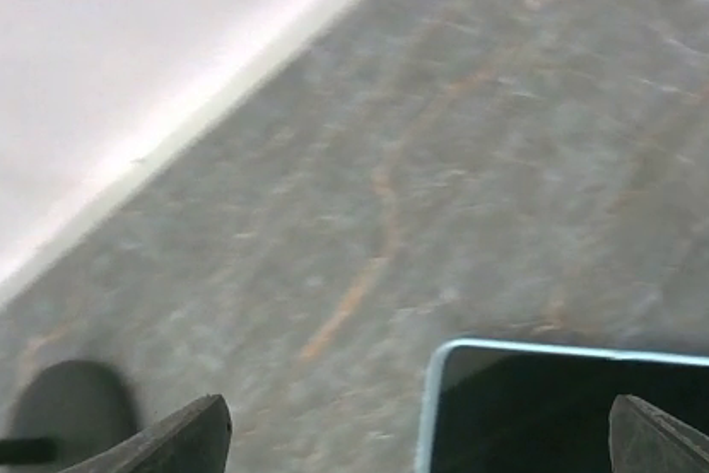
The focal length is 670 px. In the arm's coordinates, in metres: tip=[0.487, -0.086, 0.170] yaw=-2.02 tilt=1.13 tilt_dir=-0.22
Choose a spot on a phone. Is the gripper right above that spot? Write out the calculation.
Phone: at (511, 449)
Spot straight below the gripper: (576, 434)
Error right in the picture ≈ -0.028 m
Error up in the picture ≈ -0.006 m
Picture right, in the arm's axes = (cos(yaw), sin(yaw)) = (cos(-2.02), sin(-2.02)) = (-0.434, -0.901)
Picture up, in the arm's axes = (-sin(yaw), cos(yaw)) = (0.901, -0.434)
Move = error right · picture right + error up · picture up = -0.028 · (-0.434, -0.901) + (-0.006) · (0.901, -0.434) = (0.007, 0.028) m
New position = tip + move = (0.487, -0.086) + (0.007, 0.028) = (0.494, -0.058) m
Distance to move = √(0.007² + 0.028²) = 0.029 m
Lined up (within 0.02 m)? 0.029 ≥ 0.02, so no
